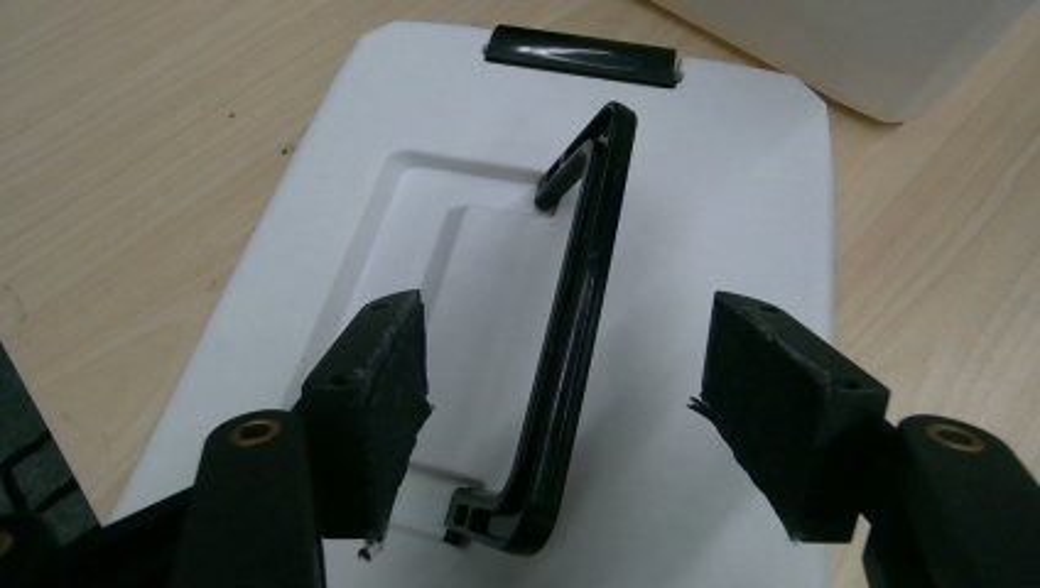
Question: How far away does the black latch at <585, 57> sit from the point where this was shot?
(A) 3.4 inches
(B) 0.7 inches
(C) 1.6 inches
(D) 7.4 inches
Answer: D

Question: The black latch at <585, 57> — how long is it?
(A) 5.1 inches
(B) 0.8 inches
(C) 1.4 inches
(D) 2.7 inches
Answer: D

